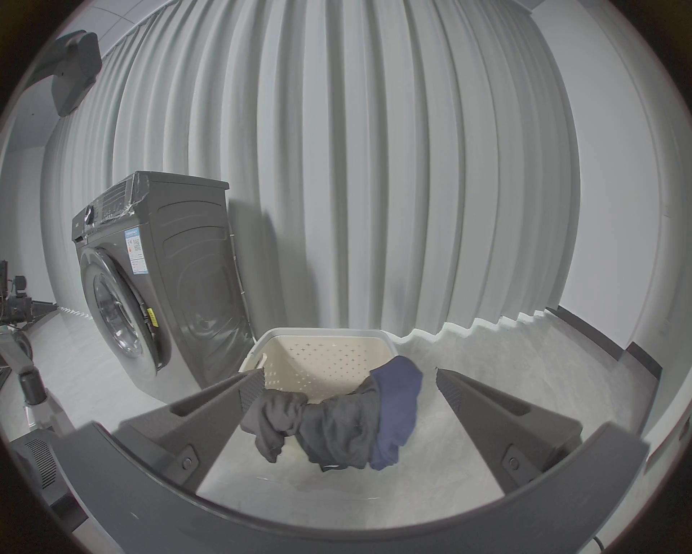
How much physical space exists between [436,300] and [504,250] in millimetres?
519

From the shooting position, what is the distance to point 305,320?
3.309 feet

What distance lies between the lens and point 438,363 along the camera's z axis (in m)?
0.82

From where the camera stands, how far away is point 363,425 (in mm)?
293

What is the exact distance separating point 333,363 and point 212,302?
0.46m

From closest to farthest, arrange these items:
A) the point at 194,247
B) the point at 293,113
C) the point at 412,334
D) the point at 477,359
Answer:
the point at 194,247 → the point at 293,113 → the point at 477,359 → the point at 412,334

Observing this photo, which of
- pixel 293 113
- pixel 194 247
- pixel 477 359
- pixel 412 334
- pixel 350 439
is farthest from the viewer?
pixel 412 334

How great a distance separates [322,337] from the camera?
56.3 centimetres

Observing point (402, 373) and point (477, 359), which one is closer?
point (402, 373)

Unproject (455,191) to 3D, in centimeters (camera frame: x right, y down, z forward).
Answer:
(50.3, -39.7, 75.2)

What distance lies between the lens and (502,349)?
0.83m

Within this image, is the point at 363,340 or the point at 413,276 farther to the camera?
the point at 413,276

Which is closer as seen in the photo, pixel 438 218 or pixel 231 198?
pixel 231 198

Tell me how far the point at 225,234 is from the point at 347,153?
622 millimetres

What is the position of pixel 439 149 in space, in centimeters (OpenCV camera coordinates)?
(44.1, -60.1, 72.5)

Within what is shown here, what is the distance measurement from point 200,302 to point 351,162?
2.635 feet

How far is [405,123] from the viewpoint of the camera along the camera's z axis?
2.208ft

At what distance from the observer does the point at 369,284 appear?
2.901ft

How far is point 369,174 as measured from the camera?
2.369 ft

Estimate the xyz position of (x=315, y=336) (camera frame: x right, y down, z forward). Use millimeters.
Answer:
(-95, 183, 562)

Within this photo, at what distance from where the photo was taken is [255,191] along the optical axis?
79.0 centimetres

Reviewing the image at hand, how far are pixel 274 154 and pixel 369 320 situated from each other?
35.18 inches

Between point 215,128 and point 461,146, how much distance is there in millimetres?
1188
